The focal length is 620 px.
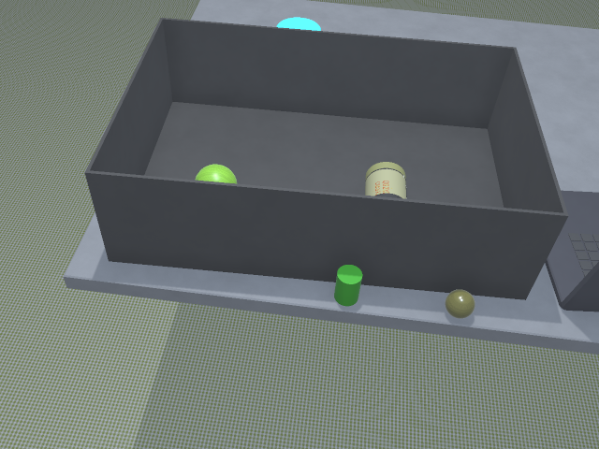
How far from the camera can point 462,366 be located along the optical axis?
1.86m

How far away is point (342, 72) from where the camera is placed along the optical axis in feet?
3.59

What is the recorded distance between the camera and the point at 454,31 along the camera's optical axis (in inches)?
55.55

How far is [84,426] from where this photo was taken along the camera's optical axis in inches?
66.09

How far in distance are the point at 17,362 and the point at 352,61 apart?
1.35 meters

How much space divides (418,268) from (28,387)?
1349 millimetres

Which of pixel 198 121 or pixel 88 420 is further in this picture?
pixel 88 420

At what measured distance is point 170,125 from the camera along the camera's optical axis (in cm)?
111.8

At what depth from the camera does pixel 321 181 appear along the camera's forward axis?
1032mm

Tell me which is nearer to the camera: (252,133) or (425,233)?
(425,233)

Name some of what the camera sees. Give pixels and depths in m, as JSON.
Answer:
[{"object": "cylinder", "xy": [347, 284], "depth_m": 0.827}, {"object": "ball", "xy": [460, 304], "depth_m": 0.828}]

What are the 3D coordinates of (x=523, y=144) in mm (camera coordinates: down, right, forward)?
(-121, 339, 939)

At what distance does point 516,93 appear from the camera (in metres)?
1.00

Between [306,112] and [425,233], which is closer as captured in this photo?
[425,233]

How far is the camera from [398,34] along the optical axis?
4.562 feet

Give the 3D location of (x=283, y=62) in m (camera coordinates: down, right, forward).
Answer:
(-0.285, -0.029, 1.089)

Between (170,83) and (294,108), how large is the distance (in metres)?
0.23

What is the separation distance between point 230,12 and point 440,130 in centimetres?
59.1
